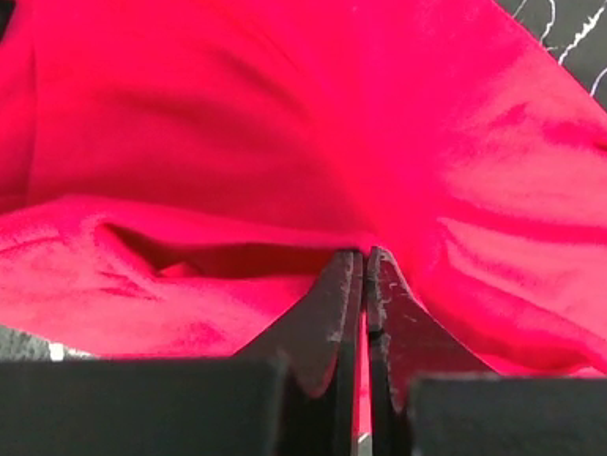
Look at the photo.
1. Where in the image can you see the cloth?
column 279, row 84
